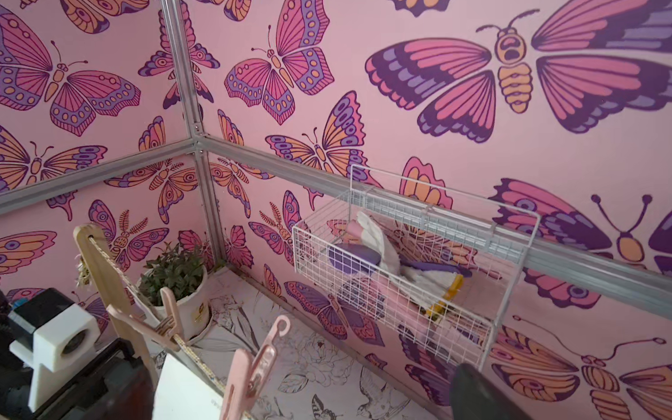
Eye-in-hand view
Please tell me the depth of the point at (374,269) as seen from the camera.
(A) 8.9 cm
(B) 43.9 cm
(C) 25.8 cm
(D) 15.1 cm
(B)
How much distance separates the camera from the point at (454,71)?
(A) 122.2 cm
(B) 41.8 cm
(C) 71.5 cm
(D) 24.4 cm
(B)
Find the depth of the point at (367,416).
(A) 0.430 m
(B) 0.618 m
(B)
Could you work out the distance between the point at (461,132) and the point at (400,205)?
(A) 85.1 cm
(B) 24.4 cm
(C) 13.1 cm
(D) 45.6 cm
(C)
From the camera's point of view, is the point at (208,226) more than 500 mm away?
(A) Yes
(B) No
(A)
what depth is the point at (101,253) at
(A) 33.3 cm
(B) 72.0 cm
(A)
